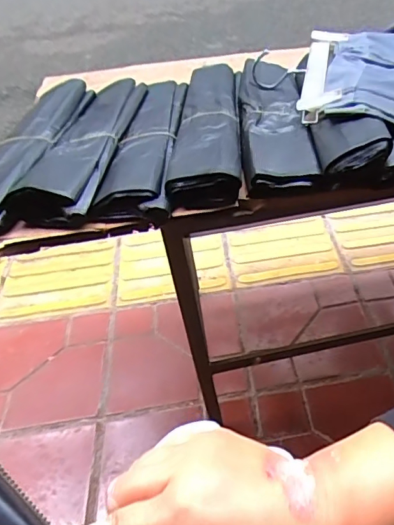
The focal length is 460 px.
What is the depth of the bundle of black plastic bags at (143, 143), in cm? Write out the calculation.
Edge pixels: (158, 82), (138, 220)
Actual span ≈ 19.5 cm
Span in the image = √((158 - 138)² + (220 - 82)²) = 139 px
Distance from the camera = focal length × actual span / span in the image = 460 × 19.5 / 139 = 64.5 cm
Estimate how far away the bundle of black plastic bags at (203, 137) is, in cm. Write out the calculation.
Edge pixels: (203, 67), (203, 209)
Actual span ≈ 20.0 cm
Span in the image = 209 - 67 = 142 px
Distance from the camera = focal length × actual span / span in the image = 460 × 20.0 / 142 = 64.8 cm
